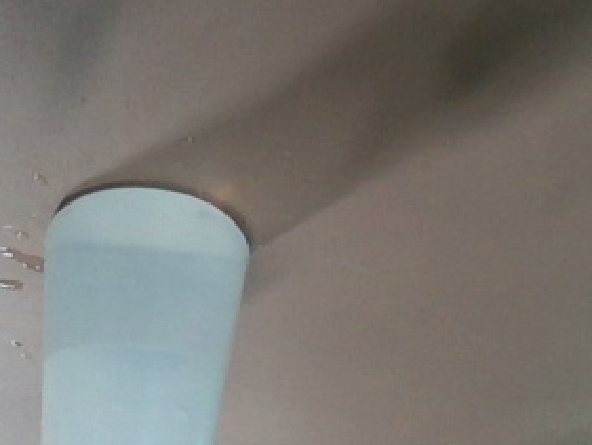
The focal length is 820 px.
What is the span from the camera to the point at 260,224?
0.282 m

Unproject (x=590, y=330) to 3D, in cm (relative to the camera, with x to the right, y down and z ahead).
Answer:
(12.3, 4.5, 35.9)

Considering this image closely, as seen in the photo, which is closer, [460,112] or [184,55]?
[184,55]

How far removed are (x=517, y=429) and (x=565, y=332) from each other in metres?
0.148

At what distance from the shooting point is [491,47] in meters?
0.206

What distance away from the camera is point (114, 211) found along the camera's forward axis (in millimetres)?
255

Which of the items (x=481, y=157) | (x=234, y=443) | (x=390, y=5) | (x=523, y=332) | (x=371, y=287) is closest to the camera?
(x=390, y=5)

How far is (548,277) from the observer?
31.5 centimetres

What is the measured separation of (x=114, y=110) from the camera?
0.740 ft

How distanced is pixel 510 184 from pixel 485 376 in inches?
6.93

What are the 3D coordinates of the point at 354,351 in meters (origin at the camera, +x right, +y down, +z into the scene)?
(0.026, 0.059, 0.383)

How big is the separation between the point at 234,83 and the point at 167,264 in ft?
0.211

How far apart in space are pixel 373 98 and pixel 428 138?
0.025 metres

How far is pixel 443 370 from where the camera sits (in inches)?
15.87

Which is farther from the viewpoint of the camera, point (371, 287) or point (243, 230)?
point (371, 287)

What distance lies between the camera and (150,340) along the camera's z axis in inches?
9.39

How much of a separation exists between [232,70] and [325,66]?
0.024m

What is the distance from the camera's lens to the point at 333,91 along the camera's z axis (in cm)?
22.0

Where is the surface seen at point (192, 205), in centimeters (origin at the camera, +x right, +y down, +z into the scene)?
(-3.4, -0.5, 26.1)

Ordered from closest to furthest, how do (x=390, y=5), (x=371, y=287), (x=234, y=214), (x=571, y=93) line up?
1. (x=390, y=5)
2. (x=571, y=93)
3. (x=234, y=214)
4. (x=371, y=287)

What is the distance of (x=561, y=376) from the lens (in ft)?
1.342

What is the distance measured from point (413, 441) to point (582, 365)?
0.152 m
